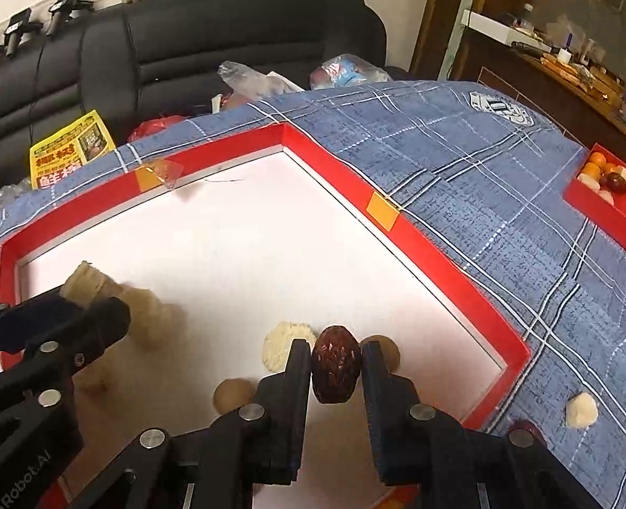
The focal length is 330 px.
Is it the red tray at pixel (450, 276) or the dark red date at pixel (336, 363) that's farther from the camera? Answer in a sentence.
The farther one is the red tray.

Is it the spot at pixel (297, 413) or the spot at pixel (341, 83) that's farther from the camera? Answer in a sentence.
That's the spot at pixel (341, 83).

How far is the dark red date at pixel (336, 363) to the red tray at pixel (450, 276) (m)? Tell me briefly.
Around 0.111 m.

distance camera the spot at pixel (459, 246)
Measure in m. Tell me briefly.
0.238 m or so.

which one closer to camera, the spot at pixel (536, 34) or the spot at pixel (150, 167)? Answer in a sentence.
The spot at pixel (150, 167) is in front.

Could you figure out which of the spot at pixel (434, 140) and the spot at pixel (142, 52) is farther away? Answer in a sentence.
The spot at pixel (142, 52) is the more distant one.

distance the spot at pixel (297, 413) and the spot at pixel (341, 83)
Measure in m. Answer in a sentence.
I'd say 0.899 m.

